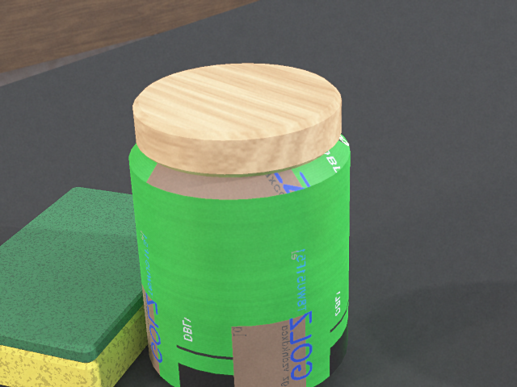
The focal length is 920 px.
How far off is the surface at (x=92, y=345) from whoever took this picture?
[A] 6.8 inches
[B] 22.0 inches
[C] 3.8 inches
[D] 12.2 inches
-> D
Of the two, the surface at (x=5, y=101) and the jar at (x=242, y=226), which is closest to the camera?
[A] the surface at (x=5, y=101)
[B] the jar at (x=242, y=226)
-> B
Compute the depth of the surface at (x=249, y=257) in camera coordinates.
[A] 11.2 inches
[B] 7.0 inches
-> A
